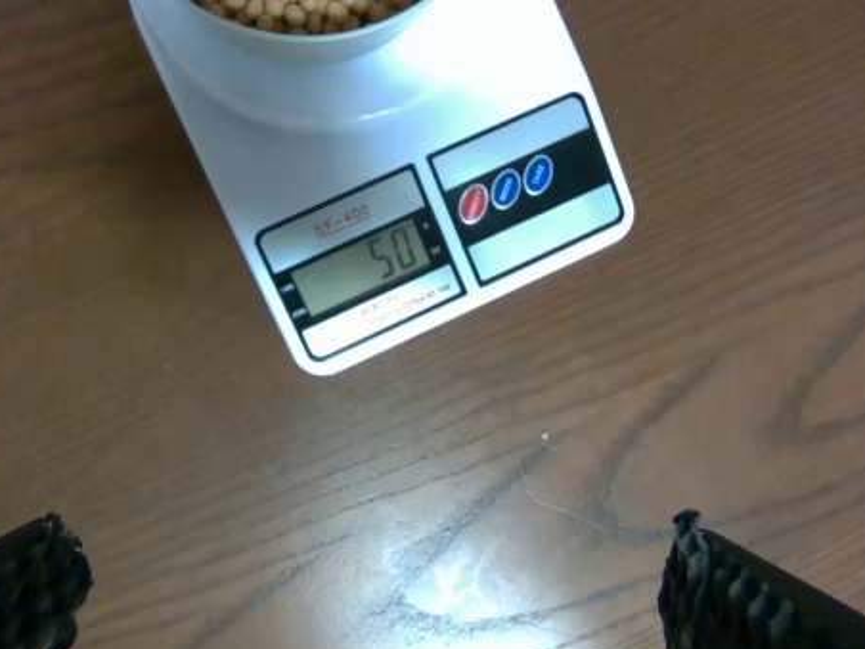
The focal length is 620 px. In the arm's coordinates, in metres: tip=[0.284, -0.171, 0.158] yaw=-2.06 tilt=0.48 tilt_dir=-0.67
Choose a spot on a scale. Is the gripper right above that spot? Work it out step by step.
Scale: pixel (414, 171)
Where the gripper would land: (339, 433)
Offset right in the image ~ 0.026 m
Offset up in the image ~ 0.104 m
Image right, in the arm's axes = (cos(yaw), sin(yaw)) = (cos(-2.06), sin(-2.06)) = (-0.470, -0.883)
Image up, in the arm's axes = (-sin(yaw), cos(yaw)) = (0.883, -0.470)
Move = offset right * image right + offset up * image up = 0.026 * (-0.470, -0.883) + 0.104 * (0.883, -0.470) = (0.080, -0.072) m
Target = tip + move = (0.284, -0.171) + (0.080, -0.072) = (0.364, -0.243) m
Distance to move = sqrt(0.080**2 + (-0.072)**2) = 0.108 m
Lined up (within 0.02 m)? 0.108 >= 0.02, so no
